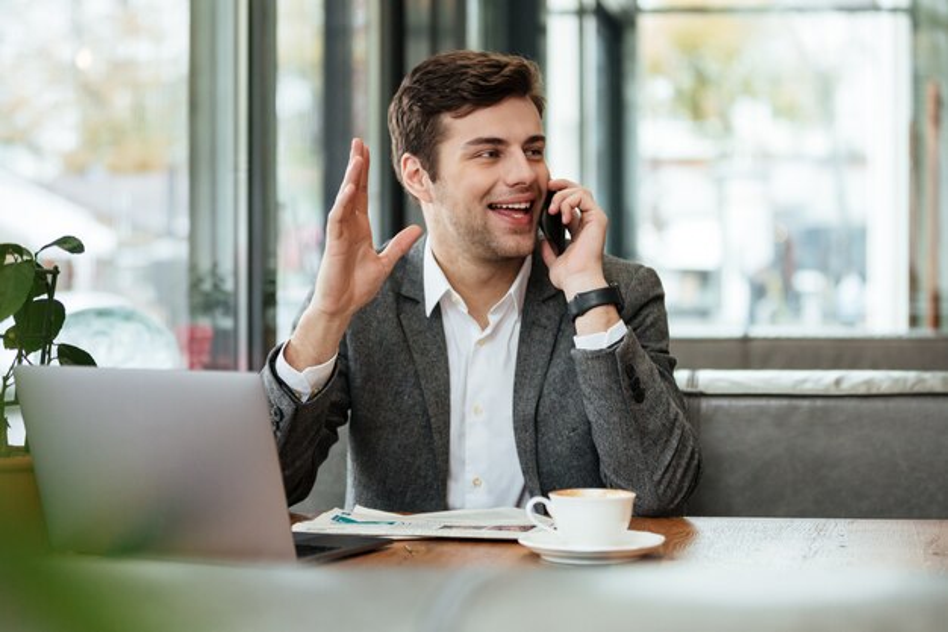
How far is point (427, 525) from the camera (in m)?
2.416
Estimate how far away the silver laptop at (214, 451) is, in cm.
209.9
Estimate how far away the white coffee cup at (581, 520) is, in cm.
220.3
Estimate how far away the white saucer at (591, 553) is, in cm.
219.3
